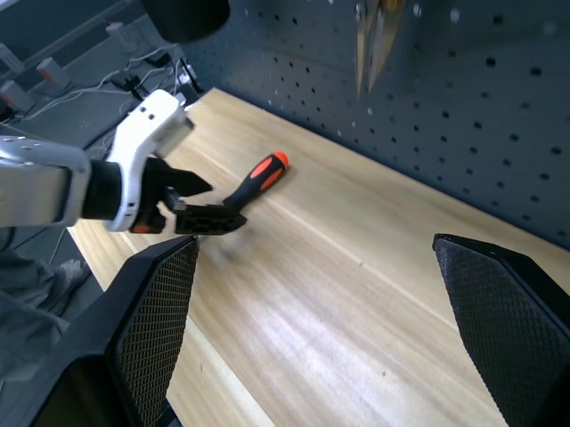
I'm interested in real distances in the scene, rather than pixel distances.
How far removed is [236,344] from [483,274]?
24.7 centimetres

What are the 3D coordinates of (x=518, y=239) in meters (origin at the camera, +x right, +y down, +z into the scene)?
(0.194, 0.022, 0.283)

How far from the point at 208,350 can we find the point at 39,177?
0.185 m

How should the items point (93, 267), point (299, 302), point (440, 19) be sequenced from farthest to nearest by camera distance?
point (93, 267) > point (299, 302) > point (440, 19)

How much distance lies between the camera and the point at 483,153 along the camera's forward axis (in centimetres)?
27.7

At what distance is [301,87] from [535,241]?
0.924ft

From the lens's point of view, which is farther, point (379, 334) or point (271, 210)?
point (271, 210)

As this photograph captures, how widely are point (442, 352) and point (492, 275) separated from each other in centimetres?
20.4

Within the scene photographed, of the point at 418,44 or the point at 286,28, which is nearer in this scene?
the point at 418,44

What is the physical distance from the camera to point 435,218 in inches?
12.20

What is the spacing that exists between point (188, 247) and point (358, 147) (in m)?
0.329

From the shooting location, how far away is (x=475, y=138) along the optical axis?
27.2 cm

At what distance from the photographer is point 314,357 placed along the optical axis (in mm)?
273

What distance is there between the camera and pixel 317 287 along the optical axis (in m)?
0.304

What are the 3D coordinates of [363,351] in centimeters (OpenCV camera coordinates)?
(6.3, 10.6, 26.5)

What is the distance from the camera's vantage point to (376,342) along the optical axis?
0.875ft

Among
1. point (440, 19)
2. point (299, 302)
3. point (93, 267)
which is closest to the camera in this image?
point (440, 19)

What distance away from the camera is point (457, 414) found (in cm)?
22.5

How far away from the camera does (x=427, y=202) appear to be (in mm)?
321

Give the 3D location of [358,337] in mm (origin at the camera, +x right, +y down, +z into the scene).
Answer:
(61, 97, 272)

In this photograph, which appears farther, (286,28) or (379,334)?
(286,28)

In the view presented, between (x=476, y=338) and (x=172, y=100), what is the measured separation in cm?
26.8

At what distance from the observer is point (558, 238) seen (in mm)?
275
